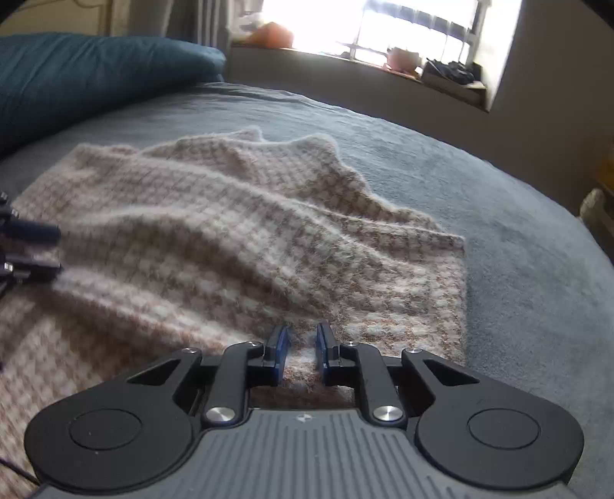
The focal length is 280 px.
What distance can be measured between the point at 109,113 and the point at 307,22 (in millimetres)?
1882

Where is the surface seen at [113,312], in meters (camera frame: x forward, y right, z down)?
(0.124, -0.100, 0.026)

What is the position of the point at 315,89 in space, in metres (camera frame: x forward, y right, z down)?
(1.272, 0.055, -0.878)

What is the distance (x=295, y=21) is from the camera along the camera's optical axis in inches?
63.34

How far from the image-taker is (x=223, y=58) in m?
0.72

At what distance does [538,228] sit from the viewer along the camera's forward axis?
15.75 inches

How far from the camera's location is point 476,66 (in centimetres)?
121.6

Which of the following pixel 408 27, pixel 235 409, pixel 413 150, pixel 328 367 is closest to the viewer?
pixel 235 409

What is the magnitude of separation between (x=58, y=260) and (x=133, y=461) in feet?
0.60

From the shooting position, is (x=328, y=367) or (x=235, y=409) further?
(x=328, y=367)

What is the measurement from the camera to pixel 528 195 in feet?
1.76

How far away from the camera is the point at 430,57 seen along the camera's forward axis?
1.47m

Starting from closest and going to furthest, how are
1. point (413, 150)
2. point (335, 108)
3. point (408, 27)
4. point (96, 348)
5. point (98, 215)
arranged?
point (96, 348)
point (98, 215)
point (413, 150)
point (335, 108)
point (408, 27)

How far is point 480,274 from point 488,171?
47.7cm

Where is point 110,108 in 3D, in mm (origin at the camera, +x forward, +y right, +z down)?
(505, -472, -374)

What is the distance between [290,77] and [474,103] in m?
0.96

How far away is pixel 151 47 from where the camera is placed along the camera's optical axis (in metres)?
0.52

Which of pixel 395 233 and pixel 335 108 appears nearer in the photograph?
pixel 395 233

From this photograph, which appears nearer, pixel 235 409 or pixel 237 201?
pixel 235 409

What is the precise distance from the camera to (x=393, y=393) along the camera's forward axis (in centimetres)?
6.6

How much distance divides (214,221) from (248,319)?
0.234 feet

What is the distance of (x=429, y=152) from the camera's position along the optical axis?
0.55 meters

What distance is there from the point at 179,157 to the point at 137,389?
0.29 m
